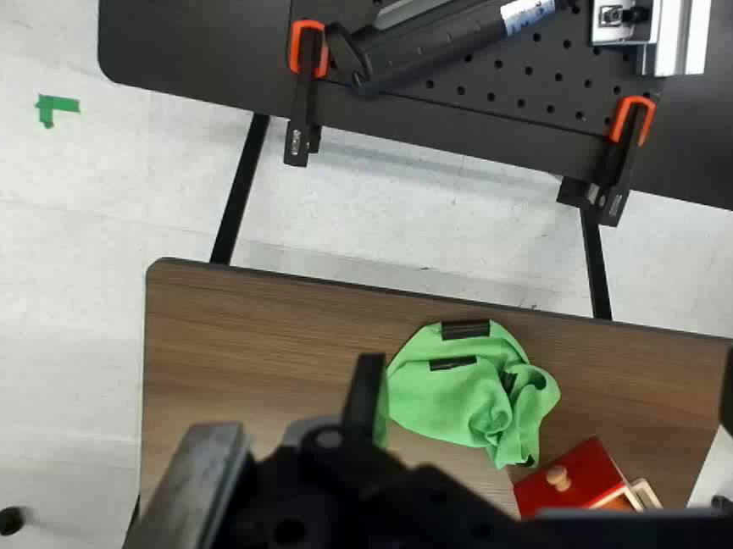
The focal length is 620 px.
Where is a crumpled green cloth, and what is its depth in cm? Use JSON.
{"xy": [462, 390], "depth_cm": 65.2}
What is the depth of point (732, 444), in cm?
162.9
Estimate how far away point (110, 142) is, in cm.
121.3
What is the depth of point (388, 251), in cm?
136.0
